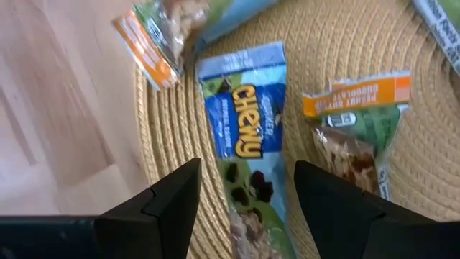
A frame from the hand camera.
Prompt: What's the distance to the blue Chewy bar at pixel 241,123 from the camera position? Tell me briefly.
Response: 9.8cm from the camera.

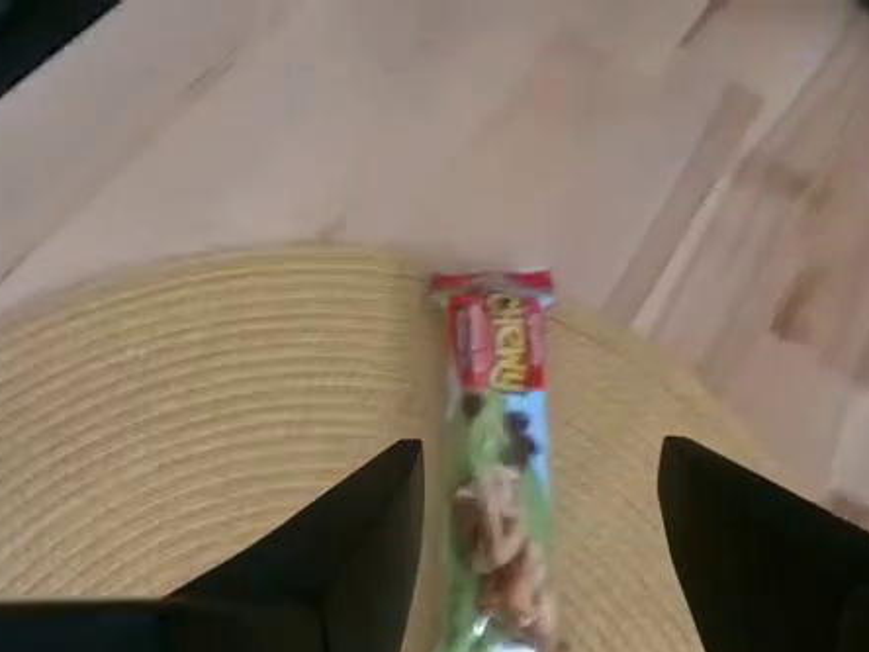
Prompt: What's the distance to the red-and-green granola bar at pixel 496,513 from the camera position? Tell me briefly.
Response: 18.5cm from the camera.

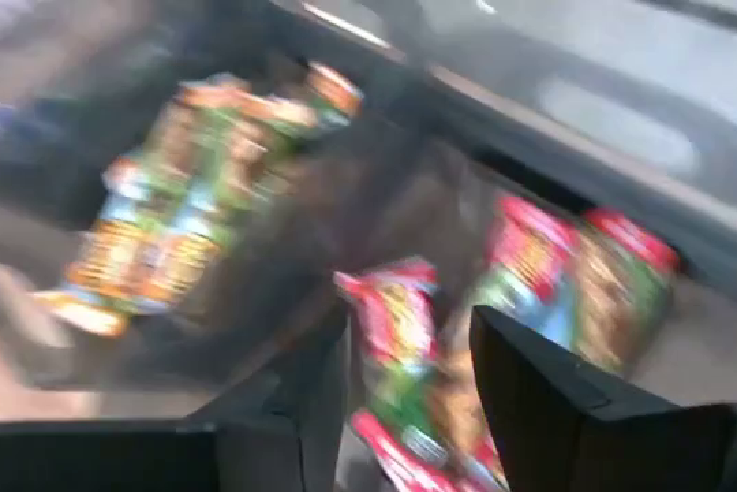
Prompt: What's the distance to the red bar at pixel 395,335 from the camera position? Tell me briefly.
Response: 18.5cm from the camera.

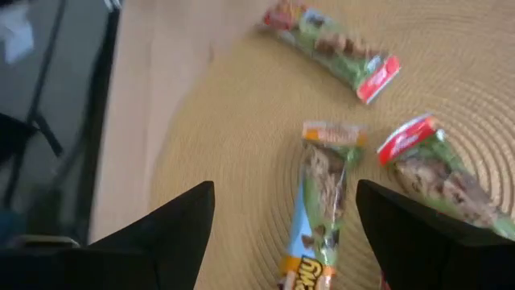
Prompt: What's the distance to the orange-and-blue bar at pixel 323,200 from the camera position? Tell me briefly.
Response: 16.4cm from the camera.

